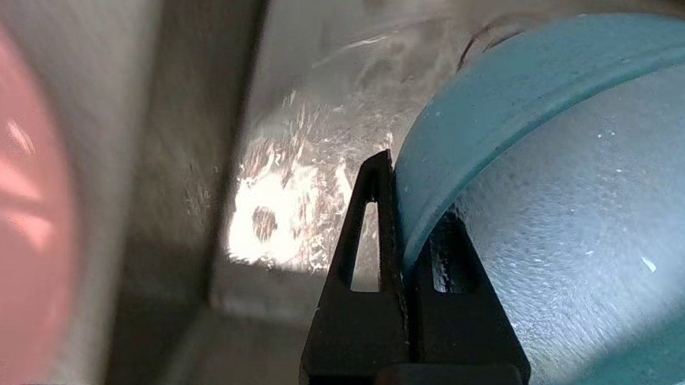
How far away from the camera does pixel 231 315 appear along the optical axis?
37.4 centimetres

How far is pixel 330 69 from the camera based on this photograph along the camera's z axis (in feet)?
1.161

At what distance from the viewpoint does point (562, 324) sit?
7.04 inches

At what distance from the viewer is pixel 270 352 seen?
34.1 centimetres

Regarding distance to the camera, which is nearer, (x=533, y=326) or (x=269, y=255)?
(x=533, y=326)

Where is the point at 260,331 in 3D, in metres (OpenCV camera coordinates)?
(-0.071, 0.120, 0.362)

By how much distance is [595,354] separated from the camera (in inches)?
6.85

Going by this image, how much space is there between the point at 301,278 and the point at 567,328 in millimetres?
249

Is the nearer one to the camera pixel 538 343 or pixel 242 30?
pixel 538 343

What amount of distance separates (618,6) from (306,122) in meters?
0.304

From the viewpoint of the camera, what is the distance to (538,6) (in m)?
0.357

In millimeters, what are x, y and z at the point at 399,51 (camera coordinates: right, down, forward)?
(50, -123, 356)

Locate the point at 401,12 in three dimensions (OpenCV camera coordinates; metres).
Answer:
(0.050, -0.153, 0.347)

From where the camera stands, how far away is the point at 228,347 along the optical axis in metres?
0.337

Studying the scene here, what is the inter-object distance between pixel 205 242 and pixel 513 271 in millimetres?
260

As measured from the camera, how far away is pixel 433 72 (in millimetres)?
364

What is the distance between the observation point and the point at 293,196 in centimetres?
37.4

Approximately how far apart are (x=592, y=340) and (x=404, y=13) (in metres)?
0.282

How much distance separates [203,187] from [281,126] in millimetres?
89

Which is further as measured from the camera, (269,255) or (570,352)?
(269,255)
